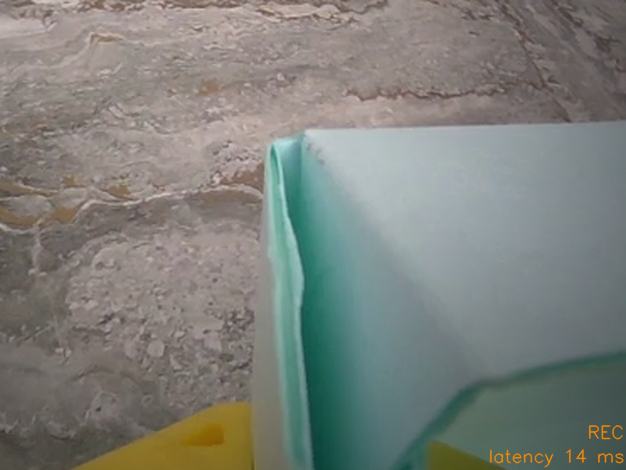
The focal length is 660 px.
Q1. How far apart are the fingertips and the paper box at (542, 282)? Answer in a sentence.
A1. The Euclidean distance from the gripper fingertips to the paper box at (542, 282) is 45 mm.

